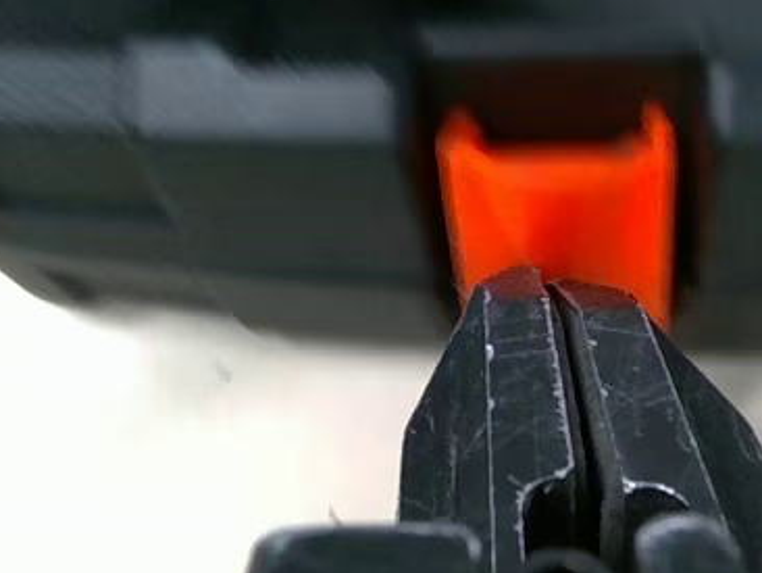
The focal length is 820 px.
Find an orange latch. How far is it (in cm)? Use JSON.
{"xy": [586, 211], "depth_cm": 10.3}
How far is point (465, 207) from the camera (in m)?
0.106
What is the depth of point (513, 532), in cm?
6.0
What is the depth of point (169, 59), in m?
0.105
